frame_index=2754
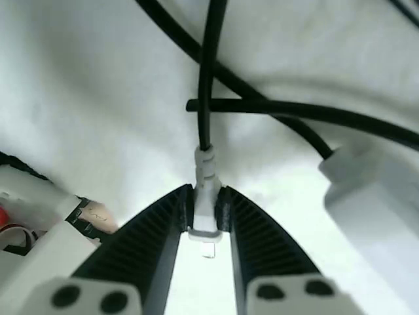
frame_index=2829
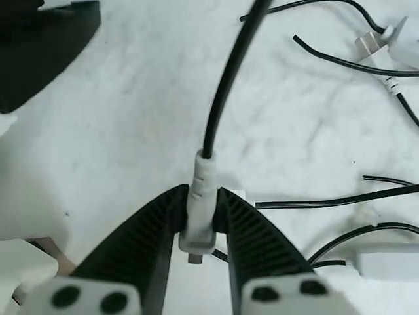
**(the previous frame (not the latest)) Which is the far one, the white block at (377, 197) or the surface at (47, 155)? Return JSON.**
{"value": "surface at (47, 155)"}

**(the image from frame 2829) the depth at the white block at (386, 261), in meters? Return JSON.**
{"value_m": 0.196}

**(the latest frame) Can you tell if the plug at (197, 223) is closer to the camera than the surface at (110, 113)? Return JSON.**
{"value": true}

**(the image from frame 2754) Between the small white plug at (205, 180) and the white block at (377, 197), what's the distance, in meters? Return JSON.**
{"value_m": 0.062}

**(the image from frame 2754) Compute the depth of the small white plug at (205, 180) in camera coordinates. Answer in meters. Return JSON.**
{"value_m": 0.120}

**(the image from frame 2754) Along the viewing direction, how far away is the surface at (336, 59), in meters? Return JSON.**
{"value_m": 0.089}

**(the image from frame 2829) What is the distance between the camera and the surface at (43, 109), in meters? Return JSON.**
{"value_m": 0.263}

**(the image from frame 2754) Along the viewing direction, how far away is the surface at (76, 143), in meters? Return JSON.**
{"value_m": 0.148}

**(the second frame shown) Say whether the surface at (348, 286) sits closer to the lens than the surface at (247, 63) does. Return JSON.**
{"value": true}

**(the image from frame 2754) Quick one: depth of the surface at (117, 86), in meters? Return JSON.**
{"value_m": 0.119}

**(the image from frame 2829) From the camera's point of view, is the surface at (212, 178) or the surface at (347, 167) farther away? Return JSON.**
{"value": "surface at (347, 167)"}

